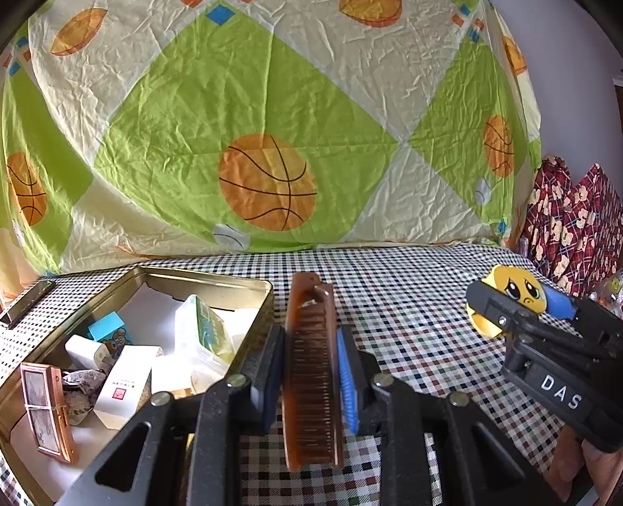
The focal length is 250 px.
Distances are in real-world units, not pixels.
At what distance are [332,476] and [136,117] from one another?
482mm

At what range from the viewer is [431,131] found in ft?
1.32

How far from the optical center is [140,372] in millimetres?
144

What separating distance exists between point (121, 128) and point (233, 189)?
0.732 ft

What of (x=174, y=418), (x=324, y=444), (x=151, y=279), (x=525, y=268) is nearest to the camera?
(x=174, y=418)

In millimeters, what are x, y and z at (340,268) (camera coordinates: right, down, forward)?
(46, 24, 398)

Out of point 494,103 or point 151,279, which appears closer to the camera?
point 151,279

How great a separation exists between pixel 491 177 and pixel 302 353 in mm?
610

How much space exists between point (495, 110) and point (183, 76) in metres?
0.65

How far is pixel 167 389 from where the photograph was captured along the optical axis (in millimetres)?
133

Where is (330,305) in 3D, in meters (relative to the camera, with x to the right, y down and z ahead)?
(0.010, 0.026, 0.123)

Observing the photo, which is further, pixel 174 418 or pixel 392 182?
pixel 392 182

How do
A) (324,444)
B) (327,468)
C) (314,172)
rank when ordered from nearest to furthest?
(324,444) → (327,468) → (314,172)

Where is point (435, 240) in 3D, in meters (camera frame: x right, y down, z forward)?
(0.267, -0.029, 0.495)

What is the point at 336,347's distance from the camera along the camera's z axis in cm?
10.9

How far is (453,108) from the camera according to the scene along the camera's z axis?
0.40 m

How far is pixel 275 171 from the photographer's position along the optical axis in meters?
0.37

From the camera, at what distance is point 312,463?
7.9 centimetres

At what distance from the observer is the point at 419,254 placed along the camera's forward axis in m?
0.46

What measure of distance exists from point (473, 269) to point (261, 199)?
0.40m

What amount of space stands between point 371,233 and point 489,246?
305 mm

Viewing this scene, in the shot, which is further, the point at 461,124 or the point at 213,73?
the point at 461,124

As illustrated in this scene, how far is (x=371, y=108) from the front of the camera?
36.7 centimetres
